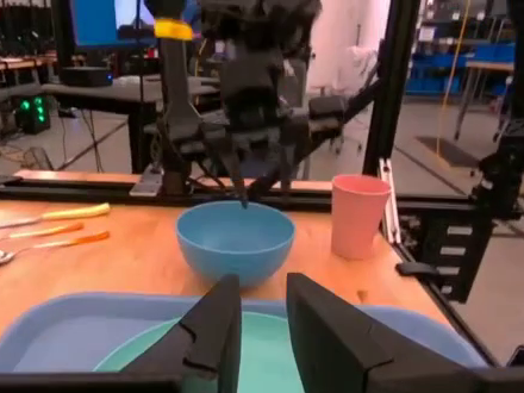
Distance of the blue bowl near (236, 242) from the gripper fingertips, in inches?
Distance is 16.6 inches.

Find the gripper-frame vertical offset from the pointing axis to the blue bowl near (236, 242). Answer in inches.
It's 6.2 inches down in the gripper's frame.

